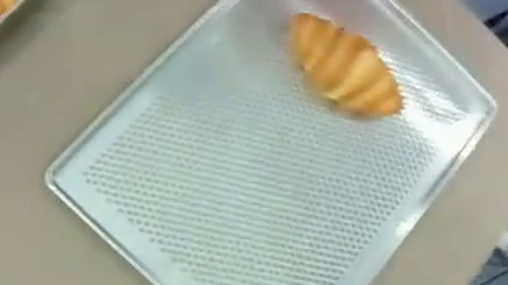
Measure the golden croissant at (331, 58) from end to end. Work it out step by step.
Real size ≈ 13.9 cm
Edges: (290, 31), (402, 105)
Size in the image = √((402 - 290)² + (105 - 31)²) = 134 px
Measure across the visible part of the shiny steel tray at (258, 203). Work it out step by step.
Real size ≈ 31.2 cm
Edges: (171, 45), (391, 256)
Size in the image = √((391 - 171)² + (256 - 45)²) = 305 px
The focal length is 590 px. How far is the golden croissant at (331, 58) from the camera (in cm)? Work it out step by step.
Depth = focal length · real size / size in the image = 590 · 13.9 / 134 = 61.2 cm
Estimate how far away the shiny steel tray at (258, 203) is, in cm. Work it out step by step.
Depth = focal length · real size / size in the image = 590 · 31.2 / 305 = 60.4 cm
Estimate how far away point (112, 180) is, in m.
0.567
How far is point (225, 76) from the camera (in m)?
0.597
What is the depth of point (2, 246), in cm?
54.5
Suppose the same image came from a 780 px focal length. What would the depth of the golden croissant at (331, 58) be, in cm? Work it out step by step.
Depth = focal length · real size / size in the image = 780 · 13.9 / 134 = 80.9 cm
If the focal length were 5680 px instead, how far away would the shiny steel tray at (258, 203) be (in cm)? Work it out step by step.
Depth = focal length · real size / size in the image = 5680 · 31.2 / 305 = 581.0 cm
